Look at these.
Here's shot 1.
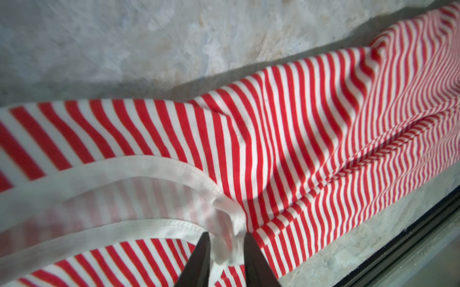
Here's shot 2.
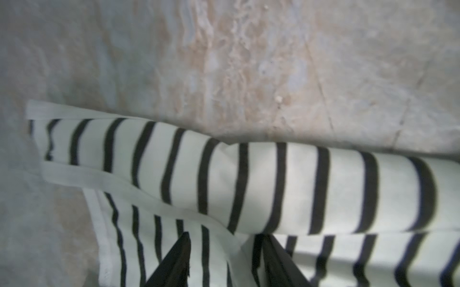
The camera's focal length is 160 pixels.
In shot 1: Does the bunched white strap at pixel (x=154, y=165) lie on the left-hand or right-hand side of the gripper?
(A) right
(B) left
(B)
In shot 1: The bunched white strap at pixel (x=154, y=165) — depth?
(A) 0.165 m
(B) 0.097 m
(B)
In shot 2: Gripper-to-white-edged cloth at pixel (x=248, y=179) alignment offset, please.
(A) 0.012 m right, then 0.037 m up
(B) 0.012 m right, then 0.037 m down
(A)
